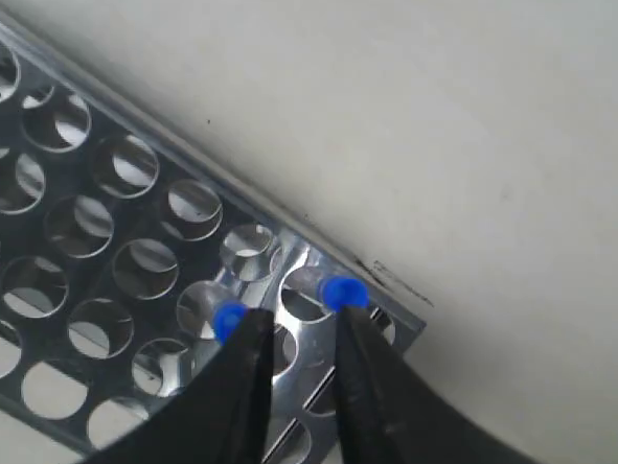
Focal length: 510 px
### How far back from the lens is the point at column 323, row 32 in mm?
254mm

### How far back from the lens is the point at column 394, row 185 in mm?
271mm

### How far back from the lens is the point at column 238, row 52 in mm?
249mm

